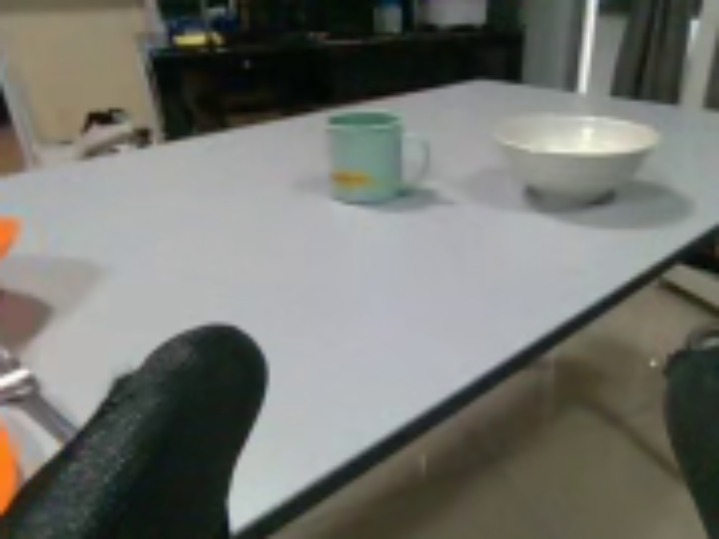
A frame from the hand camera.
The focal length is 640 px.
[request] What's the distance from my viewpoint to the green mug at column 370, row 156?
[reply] 61.8 cm.
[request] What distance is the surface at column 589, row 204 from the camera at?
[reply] 60.9 cm from the camera.
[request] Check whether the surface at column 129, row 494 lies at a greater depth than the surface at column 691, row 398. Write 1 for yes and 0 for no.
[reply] 0
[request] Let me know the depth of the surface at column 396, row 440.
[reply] 32.5 cm.
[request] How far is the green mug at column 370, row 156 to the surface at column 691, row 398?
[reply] Roughly 54.7 cm.
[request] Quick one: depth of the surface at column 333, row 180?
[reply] I'd say 64.8 cm.
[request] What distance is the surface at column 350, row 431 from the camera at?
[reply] Around 32.4 cm.
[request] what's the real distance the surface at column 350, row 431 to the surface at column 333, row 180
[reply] ~36.7 cm
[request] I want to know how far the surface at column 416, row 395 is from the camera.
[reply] It's roughly 34.8 cm from the lens.
